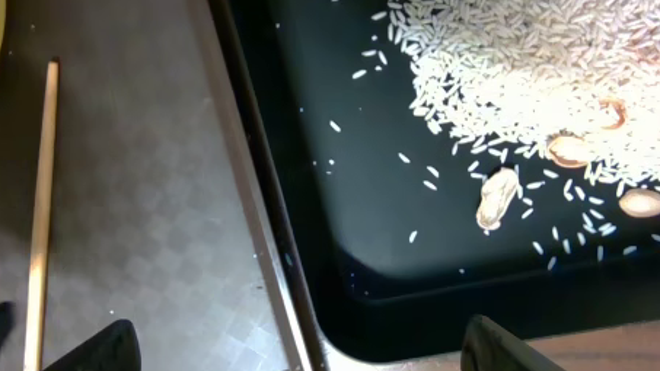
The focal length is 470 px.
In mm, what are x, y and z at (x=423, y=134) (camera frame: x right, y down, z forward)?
(41, -23, 217)

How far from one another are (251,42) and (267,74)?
0.016m

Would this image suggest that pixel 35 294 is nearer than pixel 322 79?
No

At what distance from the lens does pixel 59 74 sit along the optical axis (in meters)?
0.227

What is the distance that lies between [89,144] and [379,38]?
153mm

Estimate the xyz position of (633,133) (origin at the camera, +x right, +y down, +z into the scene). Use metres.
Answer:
(0.126, -0.022, 0.207)

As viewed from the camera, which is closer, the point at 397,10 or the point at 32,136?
the point at 397,10

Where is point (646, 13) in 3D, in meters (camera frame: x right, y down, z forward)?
(0.125, -0.068, 0.197)

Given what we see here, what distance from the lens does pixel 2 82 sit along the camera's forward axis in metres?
0.231

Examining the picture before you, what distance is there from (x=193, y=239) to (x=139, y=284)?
41 mm

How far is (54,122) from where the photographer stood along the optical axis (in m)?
0.231

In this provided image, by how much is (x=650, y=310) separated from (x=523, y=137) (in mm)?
83

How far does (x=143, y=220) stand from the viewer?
23.6 centimetres

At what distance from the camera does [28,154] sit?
236 millimetres

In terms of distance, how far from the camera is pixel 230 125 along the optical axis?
0.224 meters

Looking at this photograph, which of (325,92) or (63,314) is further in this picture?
(63,314)

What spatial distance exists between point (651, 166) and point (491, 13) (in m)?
0.094

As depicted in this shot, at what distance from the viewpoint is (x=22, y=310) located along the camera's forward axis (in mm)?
252

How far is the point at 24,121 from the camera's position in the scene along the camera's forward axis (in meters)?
0.233

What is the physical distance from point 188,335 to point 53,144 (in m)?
0.122

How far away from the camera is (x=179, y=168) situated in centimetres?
23.0
